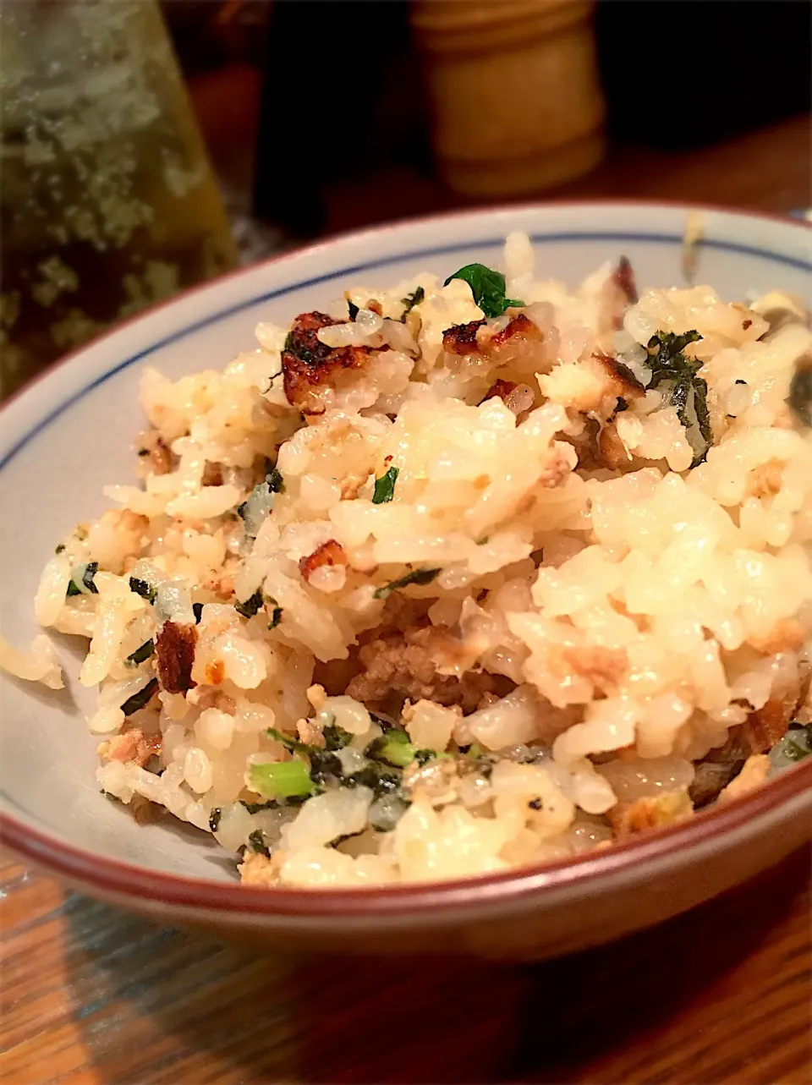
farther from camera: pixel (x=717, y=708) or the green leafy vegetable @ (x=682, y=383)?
the green leafy vegetable @ (x=682, y=383)
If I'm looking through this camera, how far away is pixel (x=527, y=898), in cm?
about 16.3cm
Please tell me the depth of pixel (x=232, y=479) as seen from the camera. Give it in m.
about 0.238m
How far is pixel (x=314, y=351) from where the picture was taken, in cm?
about 22.5cm
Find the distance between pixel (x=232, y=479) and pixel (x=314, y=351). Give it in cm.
about 2.6cm
